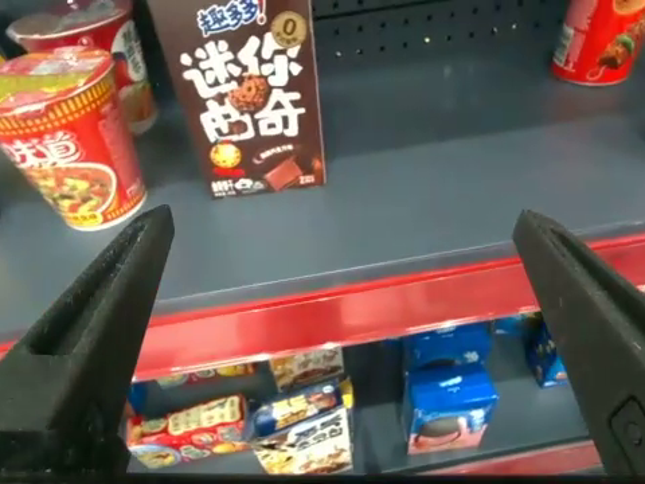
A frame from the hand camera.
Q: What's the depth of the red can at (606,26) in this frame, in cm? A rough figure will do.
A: 37 cm
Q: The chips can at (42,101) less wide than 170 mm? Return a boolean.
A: true
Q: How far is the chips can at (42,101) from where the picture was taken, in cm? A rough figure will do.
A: 23 cm
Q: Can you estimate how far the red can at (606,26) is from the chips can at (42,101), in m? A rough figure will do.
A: 0.43 m
